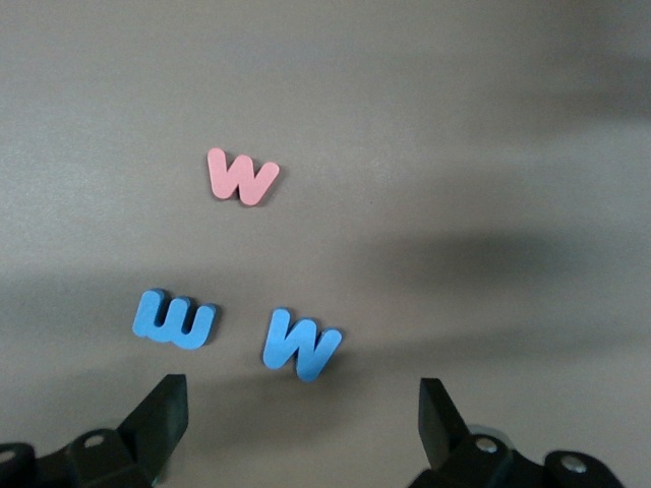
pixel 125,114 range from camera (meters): 0.197
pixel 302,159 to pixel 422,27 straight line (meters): 0.099
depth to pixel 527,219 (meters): 0.231
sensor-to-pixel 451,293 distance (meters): 0.227
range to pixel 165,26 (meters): 0.197
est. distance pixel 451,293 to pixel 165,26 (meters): 0.208
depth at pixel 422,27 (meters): 0.216
